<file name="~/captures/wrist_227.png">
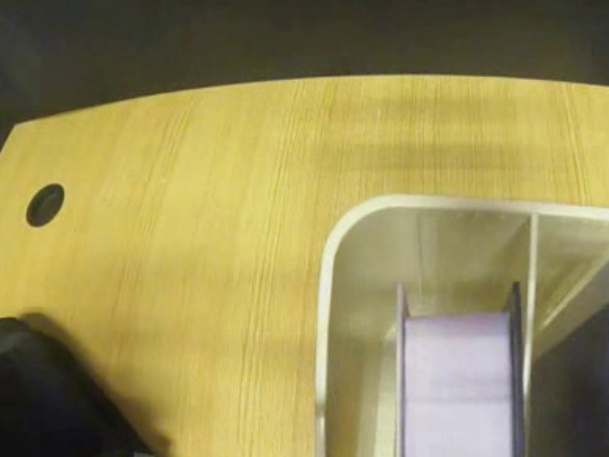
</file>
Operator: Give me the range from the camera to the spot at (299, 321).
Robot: about 374 mm
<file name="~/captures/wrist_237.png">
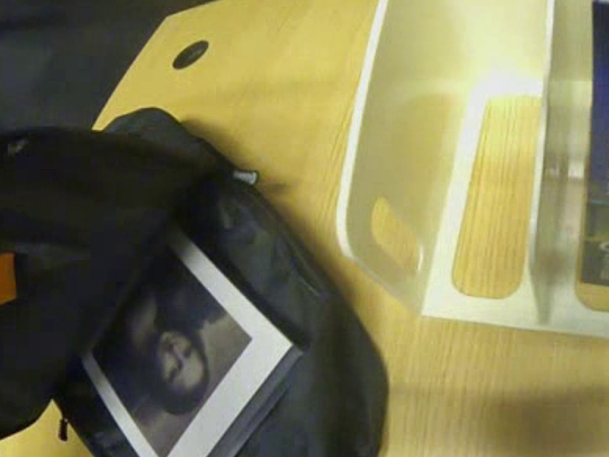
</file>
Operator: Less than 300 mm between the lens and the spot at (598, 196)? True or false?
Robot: true
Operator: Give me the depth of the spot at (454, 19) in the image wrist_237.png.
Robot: about 302 mm
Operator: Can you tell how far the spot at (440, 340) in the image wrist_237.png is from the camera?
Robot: about 298 mm
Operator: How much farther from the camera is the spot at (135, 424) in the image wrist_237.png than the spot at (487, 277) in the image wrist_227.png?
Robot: 110 mm
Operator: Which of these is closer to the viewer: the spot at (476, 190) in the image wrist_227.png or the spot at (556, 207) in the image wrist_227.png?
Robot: the spot at (556, 207) in the image wrist_227.png
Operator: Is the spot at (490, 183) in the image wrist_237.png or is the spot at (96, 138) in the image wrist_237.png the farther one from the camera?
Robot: the spot at (490, 183) in the image wrist_237.png
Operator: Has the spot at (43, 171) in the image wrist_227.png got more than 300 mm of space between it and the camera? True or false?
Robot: true
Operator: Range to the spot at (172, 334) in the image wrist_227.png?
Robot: about 398 mm
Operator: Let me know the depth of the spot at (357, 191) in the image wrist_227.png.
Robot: about 417 mm
